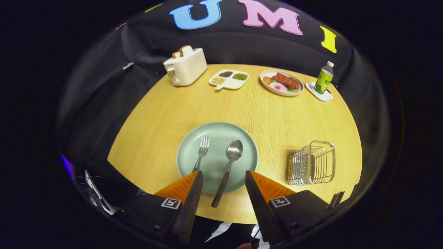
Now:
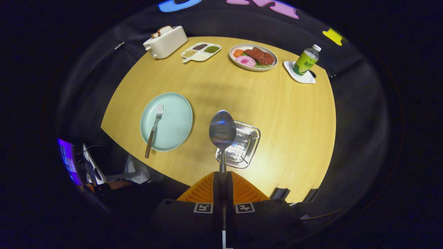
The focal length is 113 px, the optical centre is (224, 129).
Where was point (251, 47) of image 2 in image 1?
[275, 74]
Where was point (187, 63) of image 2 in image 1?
[219, 91]
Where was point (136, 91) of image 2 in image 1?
[158, 121]
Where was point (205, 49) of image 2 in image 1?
[234, 77]
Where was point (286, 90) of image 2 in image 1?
[317, 110]
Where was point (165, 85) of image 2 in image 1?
[200, 115]
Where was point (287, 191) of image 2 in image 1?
[341, 193]
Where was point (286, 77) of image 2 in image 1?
[312, 98]
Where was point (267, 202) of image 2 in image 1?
on the gripper
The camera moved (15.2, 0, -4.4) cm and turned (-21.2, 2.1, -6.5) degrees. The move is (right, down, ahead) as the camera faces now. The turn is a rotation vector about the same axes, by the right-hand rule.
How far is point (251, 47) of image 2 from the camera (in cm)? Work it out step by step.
Same point in image 1: (275, 74)
Lens distortion: too large to triangulate
Depth: about 37.9 cm
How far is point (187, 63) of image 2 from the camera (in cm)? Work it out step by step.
Same point in image 1: (219, 91)
Lens distortion: too large to triangulate
Depth: about 39.0 cm
